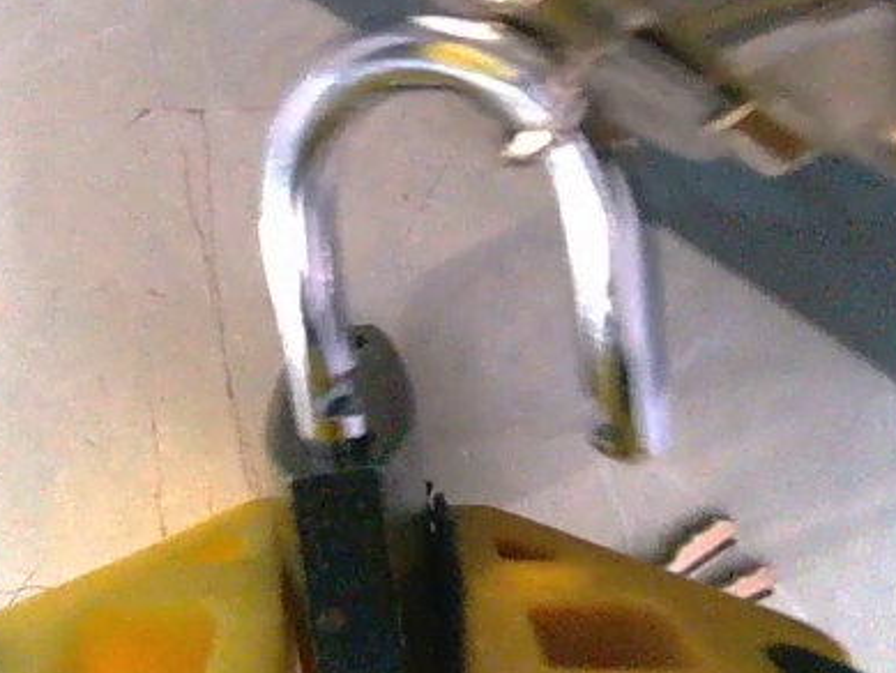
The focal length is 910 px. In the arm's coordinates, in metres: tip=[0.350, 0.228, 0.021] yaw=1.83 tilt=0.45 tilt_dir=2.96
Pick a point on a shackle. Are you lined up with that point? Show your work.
Shackle: at (441, 65)
Spot straight below the gripper: (374, 556)
Error right in the picture ≈ -0.002 m
Error up in the picture ≈ 0.046 m
Picture right, in the arm's axes = (cos(yaw), sin(yaw)) = (cos(1.83), sin(1.83)) = (-0.256, 0.967)
Picture up, in the arm's axes = (-sin(yaw), cos(yaw)) = (-0.967, -0.256)
Move = error right × picture right + error up × picture up = -0.002 × (-0.256, 0.967) + 0.046 × (-0.967, -0.256) = (-0.044, -0.014) m
Goal = tip + move = (0.350, 0.228) + (-0.044, -0.014) = (0.306, 0.214) m
Distance to move = √((-0.044)² + (-0.014)²) = 0.046 m
Lined up (within 0.02 m)? 0.046 ≥ 0.02, so no
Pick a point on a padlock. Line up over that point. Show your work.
Padlock: at (348, 411)
Spot straight below the gripper: (374, 556)
Error right in the picture ≈ -0.007 m
Error up in the picture ≈ 0.021 m
Picture right, in the arm's axes = (cos(yaw), sin(yaw)) = (cos(1.83), sin(1.83)) = (-0.256, 0.967)
Picture up, in the arm's axes = (-sin(yaw), cos(yaw)) = (-0.967, -0.256)
Move = error right × picture right + error up × picture up = -0.007 × (-0.256, 0.967) + 0.021 × (-0.967, -0.256) = (-0.019, -0.012) m
Goal = tip + move = (0.350, 0.228) + (-0.019, -0.012) = (0.331, 0.216) m
Distance to move = √((-0.019)² + (-0.012)²) = 0.022 m
Lined up to begin with (within 0.02 m)? 0.022 ≥ 0.02, so no
